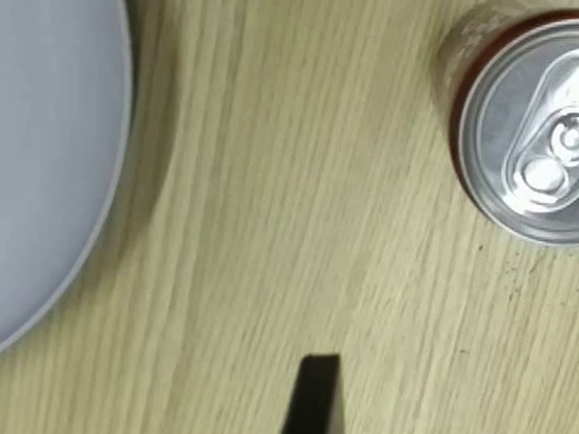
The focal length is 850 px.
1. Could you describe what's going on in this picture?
A wooden surface is seen from above, with an unopened drink can at the upper right and part of a round, pale grey object at the upper left. A dark, narrow piece, probably part of the gripper, pokes in from the bottom edge.
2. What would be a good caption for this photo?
A drink can and the edge of a round grey object on a wood-grain surface, viewed from above.
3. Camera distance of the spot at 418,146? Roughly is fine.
31 centimeters
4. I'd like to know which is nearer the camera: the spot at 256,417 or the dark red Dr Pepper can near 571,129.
the dark red Dr Pepper can near 571,129
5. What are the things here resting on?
A light wood-grain surface
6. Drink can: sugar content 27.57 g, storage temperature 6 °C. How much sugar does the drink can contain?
The drink can contains 27.57 g of sugar.
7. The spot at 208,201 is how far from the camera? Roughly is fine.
32 centimeters
